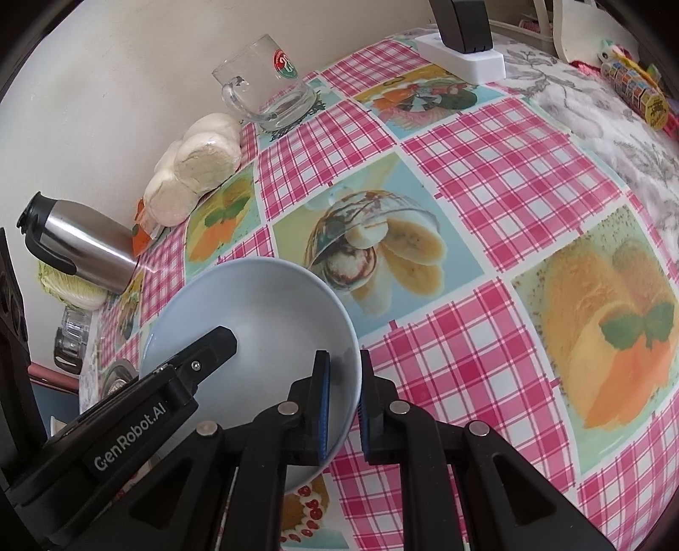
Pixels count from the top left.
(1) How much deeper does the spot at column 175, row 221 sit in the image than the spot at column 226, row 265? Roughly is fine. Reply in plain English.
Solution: Compared with the spot at column 226, row 265, the spot at column 175, row 221 is farther from the lens by 164 millimeters.
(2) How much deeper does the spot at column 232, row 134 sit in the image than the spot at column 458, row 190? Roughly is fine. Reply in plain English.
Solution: Compared with the spot at column 458, row 190, the spot at column 232, row 134 is farther from the lens by 118 millimeters.
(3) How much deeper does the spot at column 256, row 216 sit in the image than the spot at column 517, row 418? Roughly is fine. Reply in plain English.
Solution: Compared with the spot at column 517, row 418, the spot at column 256, row 216 is farther from the lens by 129 millimeters.
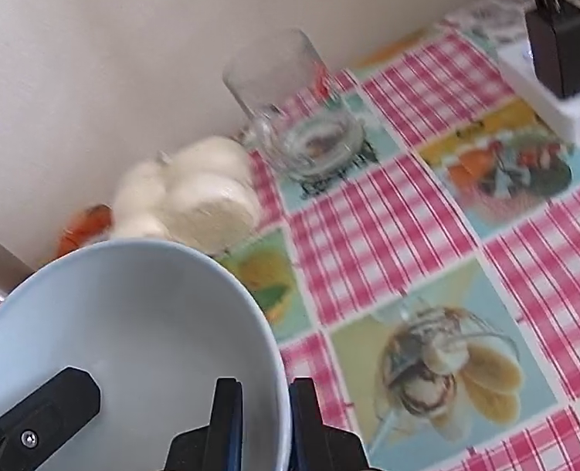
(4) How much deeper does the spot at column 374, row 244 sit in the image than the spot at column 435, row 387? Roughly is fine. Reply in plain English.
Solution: Compared with the spot at column 435, row 387, the spot at column 374, row 244 is farther from the lens by 84 millimeters.
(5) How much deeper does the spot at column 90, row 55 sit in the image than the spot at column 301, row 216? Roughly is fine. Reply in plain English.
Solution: Compared with the spot at column 301, row 216, the spot at column 90, row 55 is farther from the lens by 72 millimeters.
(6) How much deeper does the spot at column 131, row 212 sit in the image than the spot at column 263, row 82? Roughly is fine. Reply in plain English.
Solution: Compared with the spot at column 263, row 82, the spot at column 131, row 212 is farther from the lens by 57 millimeters.
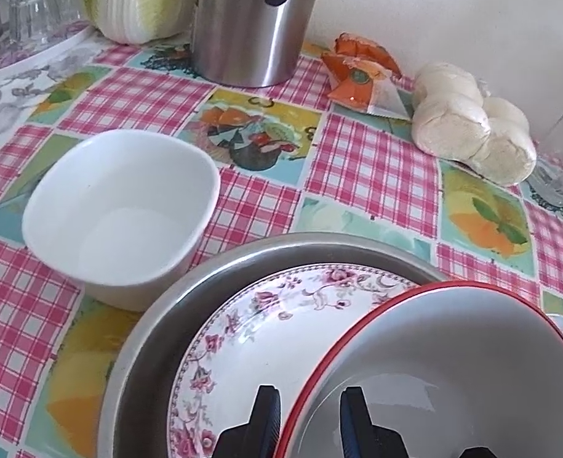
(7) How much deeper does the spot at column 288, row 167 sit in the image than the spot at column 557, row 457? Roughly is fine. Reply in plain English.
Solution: Compared with the spot at column 557, row 457, the spot at column 288, row 167 is farther from the lens by 233 millimeters.
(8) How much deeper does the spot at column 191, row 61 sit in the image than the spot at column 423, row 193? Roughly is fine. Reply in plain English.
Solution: Compared with the spot at column 423, row 193, the spot at column 191, row 61 is farther from the lens by 64 millimeters.
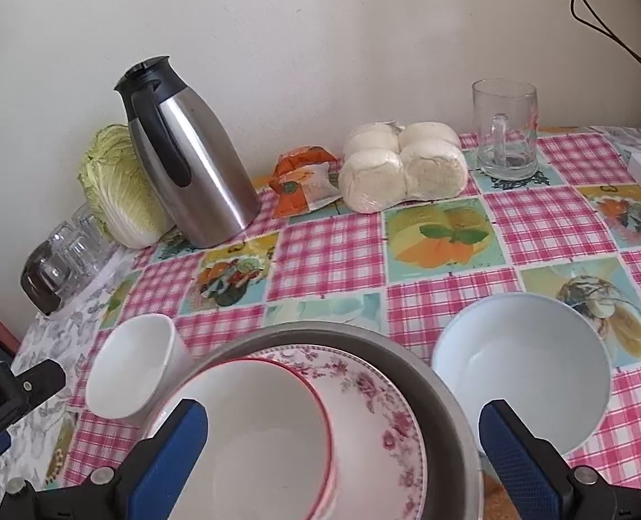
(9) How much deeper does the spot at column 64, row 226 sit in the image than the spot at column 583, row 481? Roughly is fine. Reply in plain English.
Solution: Compared with the spot at column 583, row 481, the spot at column 64, row 226 is farther from the lens by 564 millimeters.
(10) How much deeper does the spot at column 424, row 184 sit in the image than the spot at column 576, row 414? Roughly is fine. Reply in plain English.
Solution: Compared with the spot at column 576, row 414, the spot at column 424, row 184 is farther from the lens by 225 millimeters.
